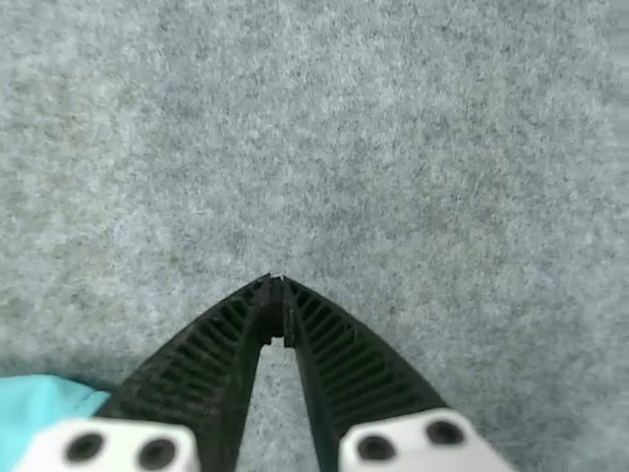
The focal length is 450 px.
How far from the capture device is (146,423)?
7.8 cm

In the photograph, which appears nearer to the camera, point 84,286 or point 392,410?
point 392,410

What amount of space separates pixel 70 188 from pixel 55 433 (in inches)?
3.67

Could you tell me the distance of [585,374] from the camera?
16.0 cm

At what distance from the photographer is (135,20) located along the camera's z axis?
0.482 feet

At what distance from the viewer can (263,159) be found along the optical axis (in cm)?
15.0

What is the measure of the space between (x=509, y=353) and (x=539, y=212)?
0.165ft

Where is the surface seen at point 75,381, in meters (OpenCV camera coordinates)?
(-0.076, 0.049, 0.146)

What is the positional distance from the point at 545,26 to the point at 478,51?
26 mm

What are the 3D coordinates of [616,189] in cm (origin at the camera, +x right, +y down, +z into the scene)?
(10.9, -1.4, 15.9)

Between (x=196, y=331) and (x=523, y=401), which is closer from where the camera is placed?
(x=196, y=331)

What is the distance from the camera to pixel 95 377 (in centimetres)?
14.7

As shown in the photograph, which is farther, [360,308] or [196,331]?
[360,308]

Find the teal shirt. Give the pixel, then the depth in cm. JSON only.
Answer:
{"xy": [38, 403], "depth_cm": 13.6}

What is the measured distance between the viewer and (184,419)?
0.265 feet

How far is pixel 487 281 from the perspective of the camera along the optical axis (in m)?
0.157

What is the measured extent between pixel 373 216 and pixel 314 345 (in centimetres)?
6.3

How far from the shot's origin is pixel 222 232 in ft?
0.491
